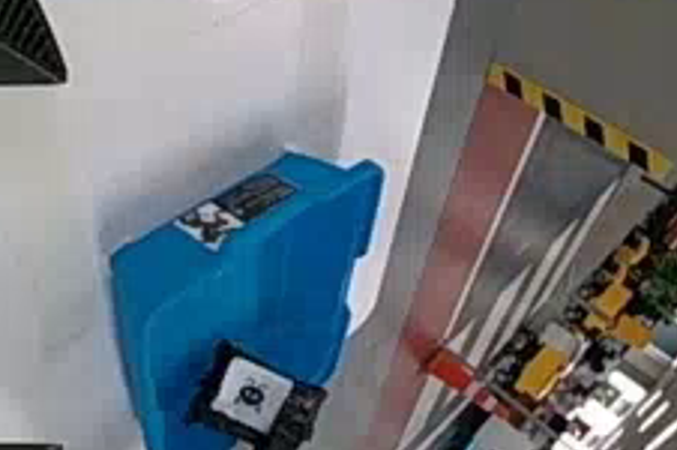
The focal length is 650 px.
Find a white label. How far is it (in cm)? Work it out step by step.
Location: (256, 391)
Edges: (222, 380), (279, 408)
Span in the image = √((279 - 222)² + (408 - 380)²) = 64 px
True span ≈ 5.2 cm
Depth = focal length × true span / span in the image = 650 × 5.2 / 64 = 52.8 cm
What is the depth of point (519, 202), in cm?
414.0
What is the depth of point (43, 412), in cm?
49.7
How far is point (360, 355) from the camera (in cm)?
372.4
